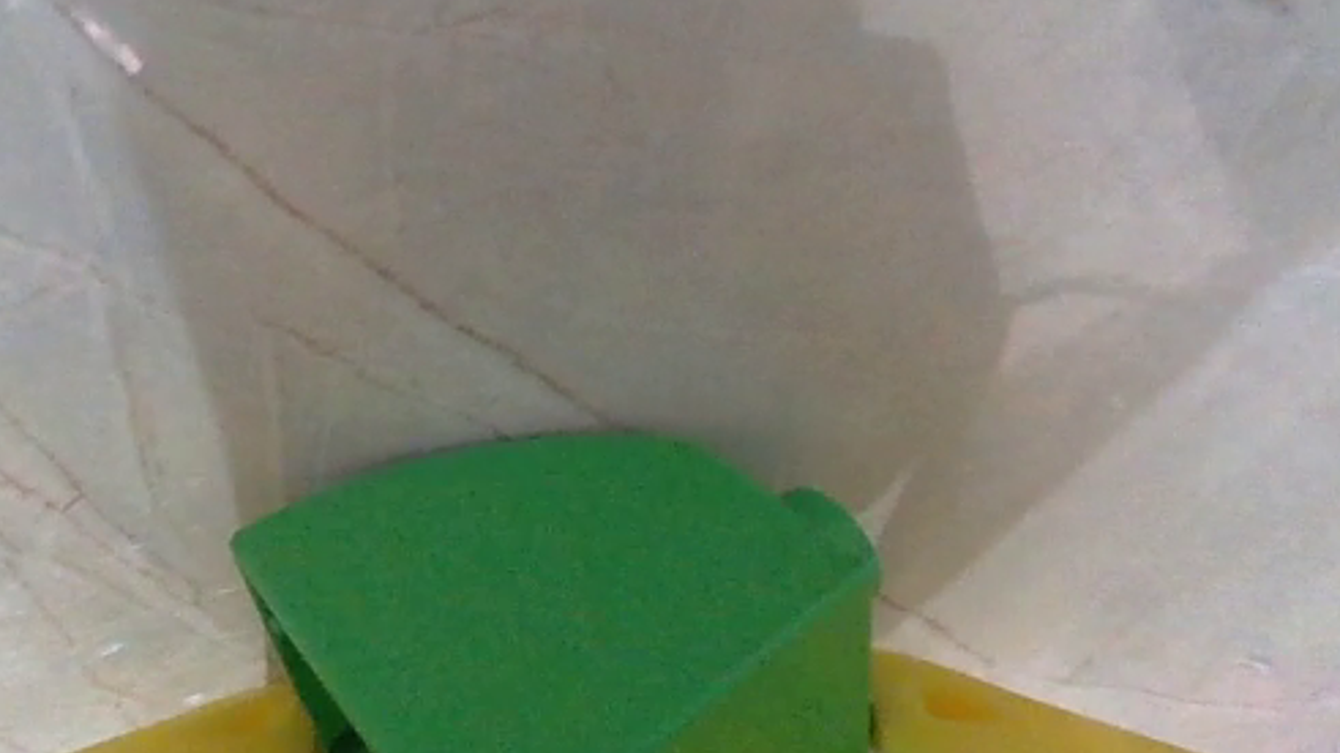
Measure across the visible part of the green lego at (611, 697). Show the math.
True size ≈ 4.0 cm
Edges: (301, 697), (866, 697)
Size in the image = 866 - 301 = 565 px
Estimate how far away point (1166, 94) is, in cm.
6.6
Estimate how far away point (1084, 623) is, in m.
0.092
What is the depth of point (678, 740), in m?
0.062
